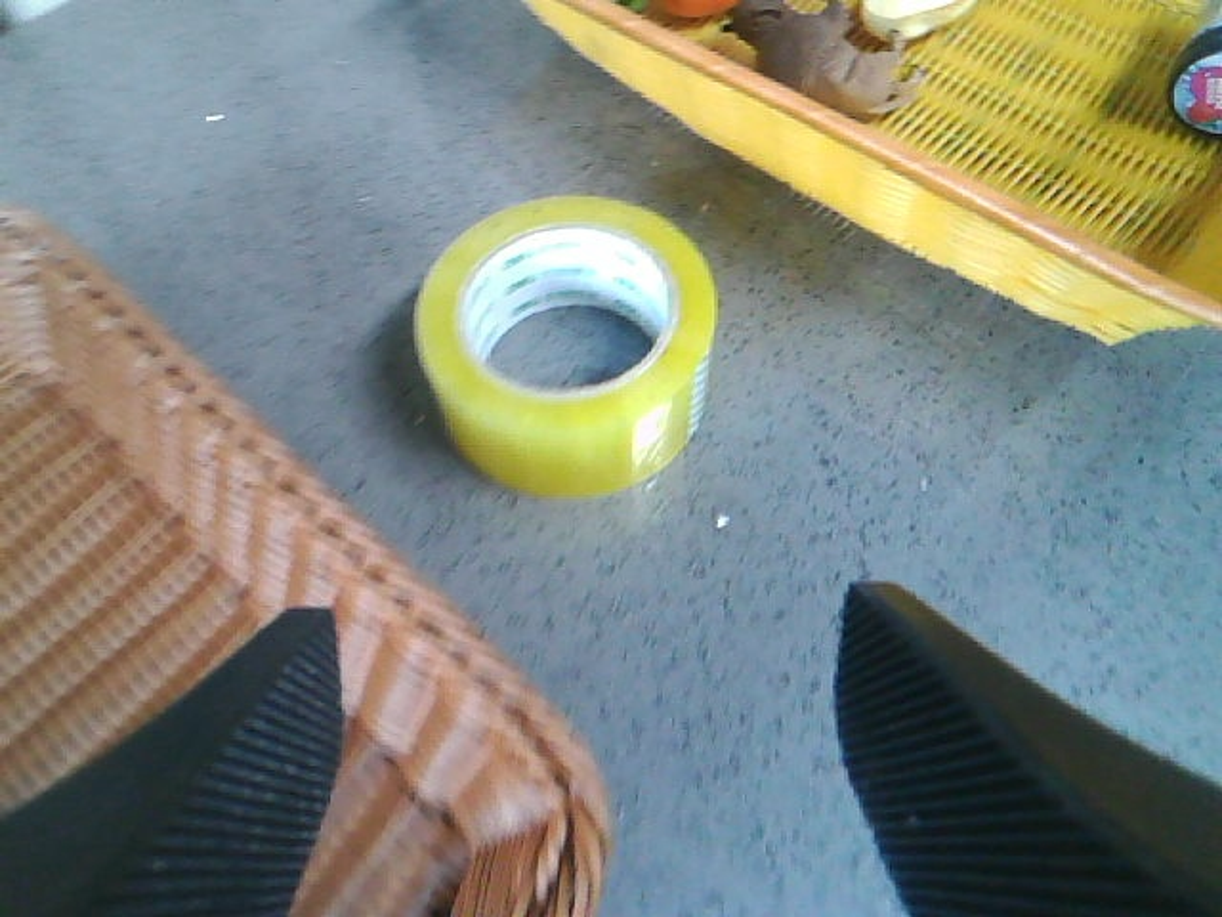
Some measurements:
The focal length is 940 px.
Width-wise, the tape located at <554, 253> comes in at 9.9 centimetres.
